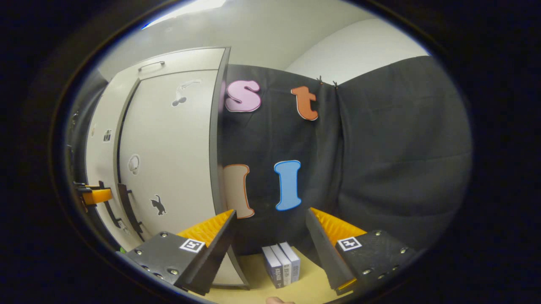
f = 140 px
**is the black cloth wall at (380, 161) closer than 23 cm to the camera
Write 1 for yes and 0 for no.**
0

**is point (175, 237) closer than 4 cm to the camera
Write 1 for yes and 0 for no.**
0

**is point (290, 107) closer than 30 cm to the camera
Write 1 for yes and 0 for no.**
0

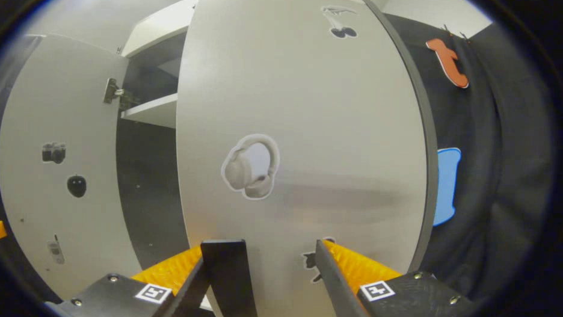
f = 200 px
**is the cat sticker at (311, 258) closer than 6.1 cm to the camera
Write 1 for yes and 0 for no.**
0

**is point (196, 293) closer than 4 cm to the camera
Write 1 for yes and 0 for no.**
0

**is point (113, 167) closer than 12 cm to the camera
Write 1 for yes and 0 for no.**
0

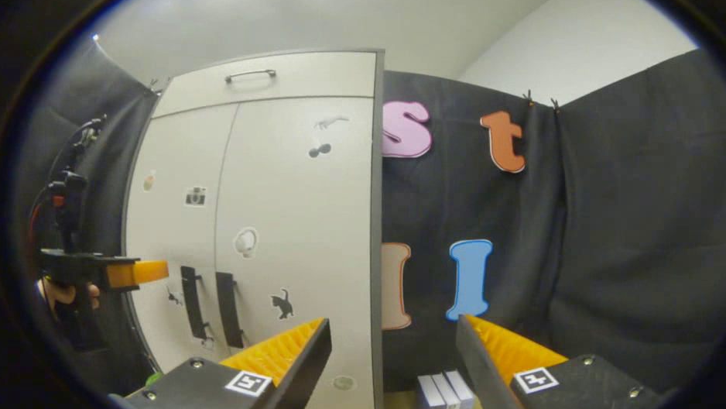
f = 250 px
**is the cabinet at (299, 242) closer than 20 cm to the camera
Write 1 for yes and 0 for no.**
0

**is point (467, 128) closer than 32 cm to the camera
Write 1 for yes and 0 for no.**
0

**is point (506, 125) closer than 100 cm to the camera
Write 1 for yes and 0 for no.**
1

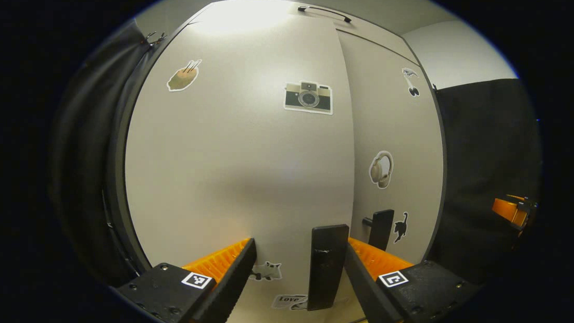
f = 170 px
**is point (213, 207) closer than 30 cm to the camera
Write 1 for yes and 0 for no.**
1

**is point (262, 84) closer than 20 cm to the camera
Write 1 for yes and 0 for no.**
1

**is point (270, 97) closer than 20 cm to the camera
Write 1 for yes and 0 for no.**
1

